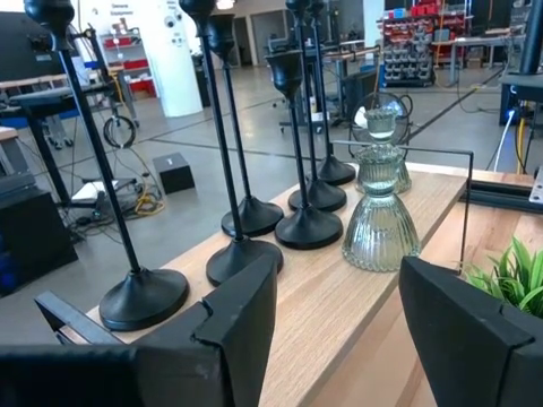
The z-distance from the camera to point 497,371 is 0.06 m.
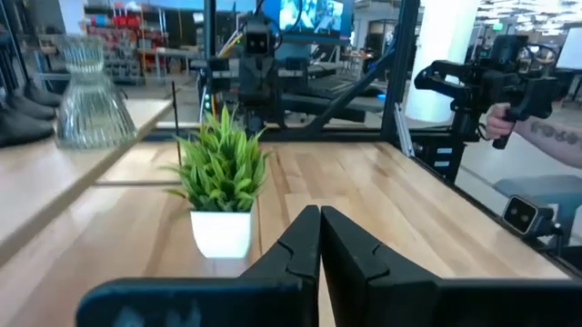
The z-distance from the camera to point 25,266 is 0.24 m.
